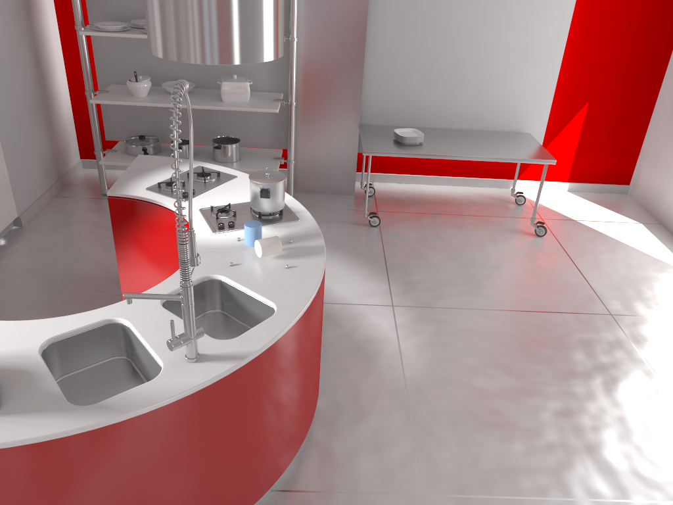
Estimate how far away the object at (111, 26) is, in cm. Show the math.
Edges: (93, 26), (129, 26)
Physical size ≈ 27.5 cm
Apparent size = 129 - 93 = 36 px
Focal length ≈ 580 px
Depth = focal length * physical size / apparent size = 580 * 27.5 / 36 = 443.1 cm
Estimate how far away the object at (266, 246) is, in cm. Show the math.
Edges: (254, 249), (281, 243)
Physical size ≈ 12.5 cm
Apparent size = sqrt((281 - 254)^2 + (249 - 243)^2) = 28 px
Depth = focal length * physical size / apparent size = 580 * 12.5 / 28 = 258.9 cm
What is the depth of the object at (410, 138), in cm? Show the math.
Edges: (394, 138), (423, 137)
Physical size ≈ 24.6 cm
Apparent size = sqrt((423 - 394)^2 + (138 - 137)^2) = 29 px
Depth = focal length * physical size / apparent size = 580 * 24.6 / 29 = 492.0 cm
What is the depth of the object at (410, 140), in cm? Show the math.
Edges: (394, 139), (422, 142)
Physical size ≈ 23.8 cm
Apparent size = sqrt((422 - 394)^2 + (142 - 139)^2) = 28 px
Depth = focal length * physical size / apparent size = 580 * 23.8 / 28 = 493.0 cm
